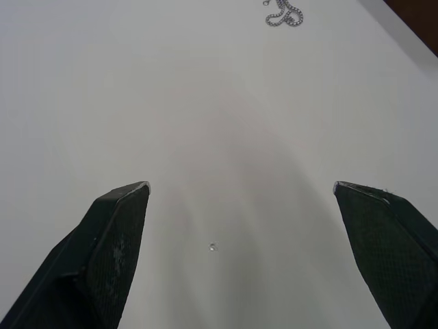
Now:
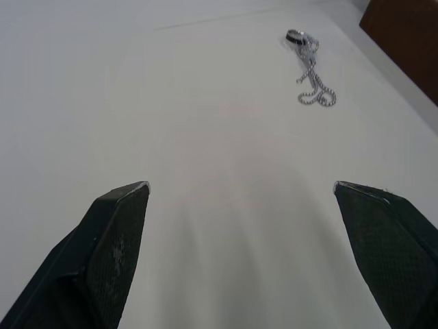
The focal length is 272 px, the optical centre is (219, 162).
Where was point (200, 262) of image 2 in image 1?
[189, 184]
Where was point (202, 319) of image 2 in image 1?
[197, 229]
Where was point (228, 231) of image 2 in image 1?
[211, 153]
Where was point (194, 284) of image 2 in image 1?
[185, 203]
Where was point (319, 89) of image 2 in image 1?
[286, 10]
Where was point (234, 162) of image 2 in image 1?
[209, 90]
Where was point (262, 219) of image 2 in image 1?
[241, 139]
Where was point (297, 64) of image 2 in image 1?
out of view
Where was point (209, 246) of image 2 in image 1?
[195, 169]
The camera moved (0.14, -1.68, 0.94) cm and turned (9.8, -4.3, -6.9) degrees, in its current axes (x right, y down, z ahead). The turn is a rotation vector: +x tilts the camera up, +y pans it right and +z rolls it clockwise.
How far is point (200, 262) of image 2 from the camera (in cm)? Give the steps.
Match in image 1: (189, 184)
Lens distortion: small
Corrected for the turn = (189, 184) rotated by (-9.8, 4.3, 6.9) degrees = (204, 229)
Parallax in y = 229 − 262 = -33 px
Pixels from centre = 229 − 162 = 67 px
Depth = (focal length × move down − pixels from centre × move ahead) ÷ parallax = (272 × (-1.68) − 67 × 0.94) ÷ (-33) = (-456.96 − 62.98) ÷ (-33) = -519.94 ÷ (-33) = 15.8 cm
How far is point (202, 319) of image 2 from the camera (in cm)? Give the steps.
Match in image 1: (197, 229)
Lens distortion: small
Corrected for the turn = (197, 229) rotated by (-9.8, 4.3, 6.9) degrees = (206, 278)
Parallax in y = 278 − 319 = -41 px
Pixels from centre = 278 − 162 = 116 px
Depth = (focal length × move down − pixels from centre × move ahead) ÷ parallax = (272 × (-1.68) − 116 × 0.94) ÷ (-41) = (-456.96 − 109.04) ÷ (-41) = -566 ÷ (-41) = 13.8 cm
